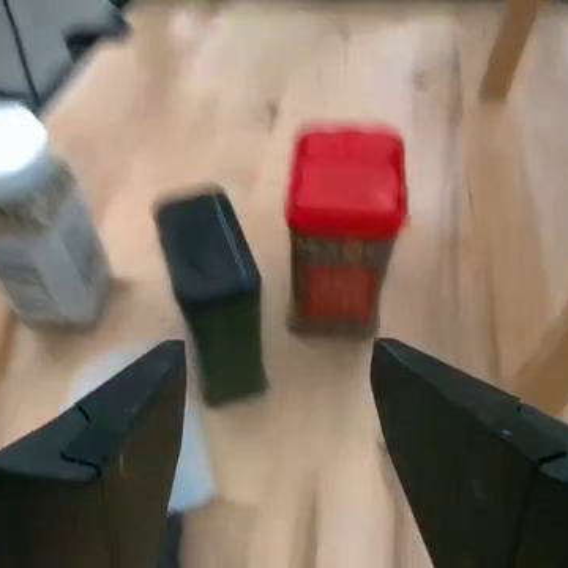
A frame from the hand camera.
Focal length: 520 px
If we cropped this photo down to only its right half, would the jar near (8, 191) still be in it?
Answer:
no
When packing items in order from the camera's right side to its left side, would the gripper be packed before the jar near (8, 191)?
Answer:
yes
